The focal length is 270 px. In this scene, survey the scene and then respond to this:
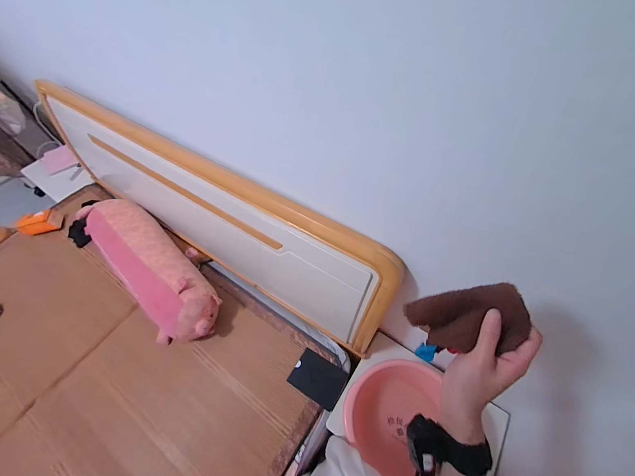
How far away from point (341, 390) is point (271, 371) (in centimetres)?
26.9

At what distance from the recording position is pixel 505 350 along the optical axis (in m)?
0.309

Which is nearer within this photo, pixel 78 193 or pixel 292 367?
pixel 292 367

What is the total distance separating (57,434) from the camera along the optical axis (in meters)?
0.966

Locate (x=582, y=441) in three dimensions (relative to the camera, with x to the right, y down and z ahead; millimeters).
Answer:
(593, 456, 612)

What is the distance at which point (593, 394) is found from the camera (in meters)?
0.575

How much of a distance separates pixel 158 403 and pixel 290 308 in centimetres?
57.6

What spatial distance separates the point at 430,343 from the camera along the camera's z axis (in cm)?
37.0

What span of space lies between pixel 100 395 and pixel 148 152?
92.2cm

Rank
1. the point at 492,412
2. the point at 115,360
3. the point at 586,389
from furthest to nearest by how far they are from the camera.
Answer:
the point at 115,360 → the point at 492,412 → the point at 586,389

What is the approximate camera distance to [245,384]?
101.9cm

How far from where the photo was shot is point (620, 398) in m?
0.519

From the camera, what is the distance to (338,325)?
1.101 metres

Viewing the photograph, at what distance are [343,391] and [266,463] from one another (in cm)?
32.5

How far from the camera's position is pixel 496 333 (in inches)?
12.23

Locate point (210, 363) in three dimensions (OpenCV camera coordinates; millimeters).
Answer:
(-411, 484, 1050)

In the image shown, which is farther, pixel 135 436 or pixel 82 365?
pixel 82 365

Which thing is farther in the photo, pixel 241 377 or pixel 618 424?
pixel 241 377

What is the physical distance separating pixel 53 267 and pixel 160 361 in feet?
2.563

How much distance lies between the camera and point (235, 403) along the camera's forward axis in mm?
989

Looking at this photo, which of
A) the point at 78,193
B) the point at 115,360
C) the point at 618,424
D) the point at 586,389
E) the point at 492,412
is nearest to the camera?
the point at 618,424

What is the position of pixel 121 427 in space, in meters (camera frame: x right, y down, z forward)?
(-0.691, 0.669, 0.962)

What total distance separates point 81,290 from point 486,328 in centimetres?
166.3
